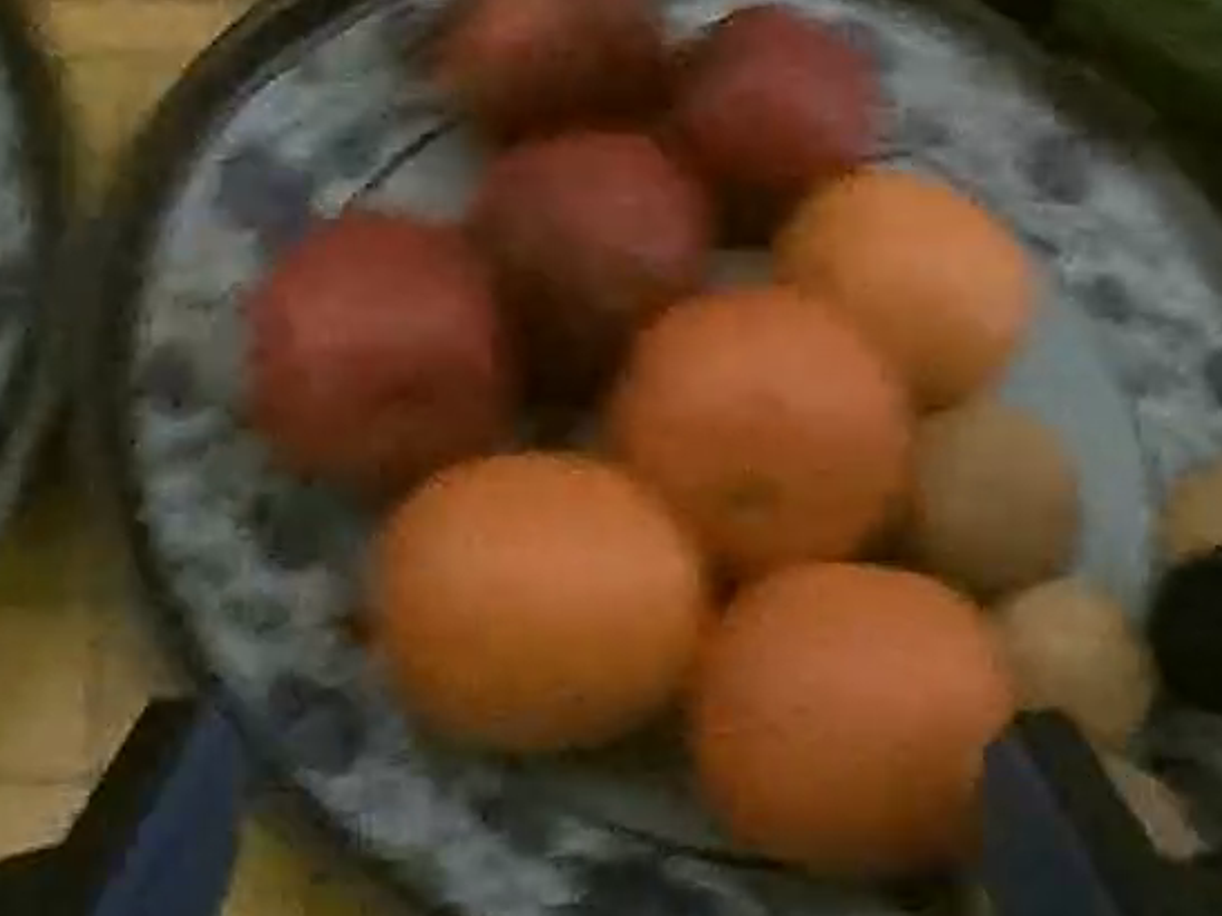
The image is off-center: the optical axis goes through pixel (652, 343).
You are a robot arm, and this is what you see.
### In inches, what is the displacement from the camera's optical center to the oranges? Use the axes x right, y down, z forward.
-0.2, 0.9, 5.1

### pos of the brown fruits relative to cam, x right, y down, z forward, in inches
1.9, 0.6, 6.2

